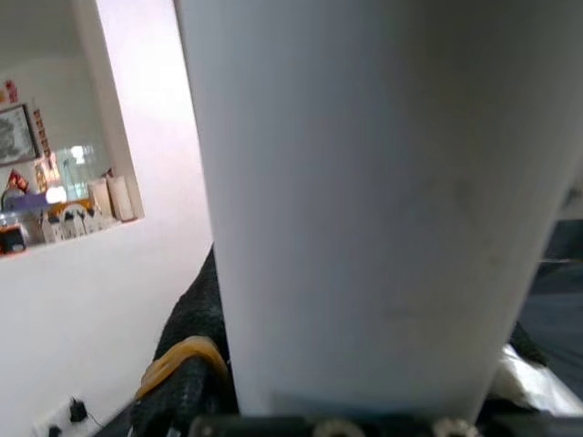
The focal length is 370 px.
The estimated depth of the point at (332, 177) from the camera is 5cm.
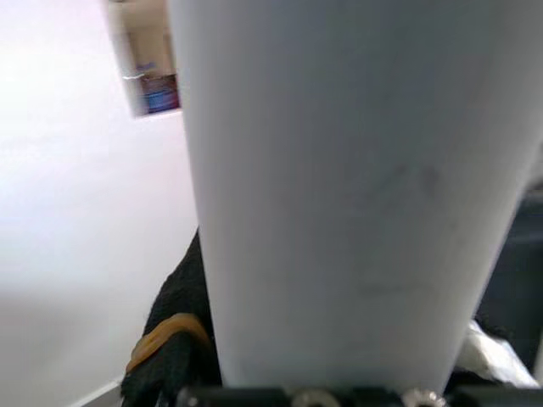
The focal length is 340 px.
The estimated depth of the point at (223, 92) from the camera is 5cm.
